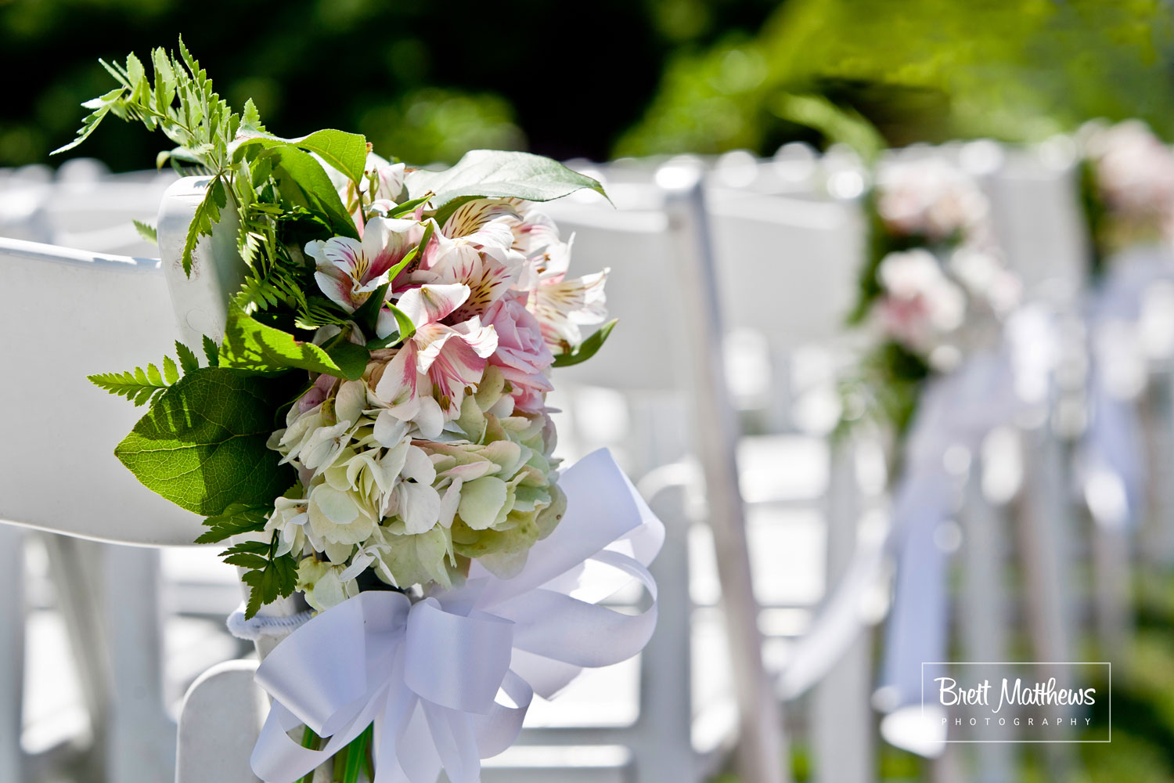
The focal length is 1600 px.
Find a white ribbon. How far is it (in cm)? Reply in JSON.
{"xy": [927, 508], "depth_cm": 156.4}
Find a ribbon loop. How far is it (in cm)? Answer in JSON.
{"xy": [455, 656], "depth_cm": 76.1}
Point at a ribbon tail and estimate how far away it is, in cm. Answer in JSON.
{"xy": [916, 592], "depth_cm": 152.8}
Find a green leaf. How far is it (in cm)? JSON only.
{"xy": [499, 178], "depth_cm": 77.3}
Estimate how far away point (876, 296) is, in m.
1.592
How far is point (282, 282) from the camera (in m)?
0.742
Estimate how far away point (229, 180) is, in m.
0.739
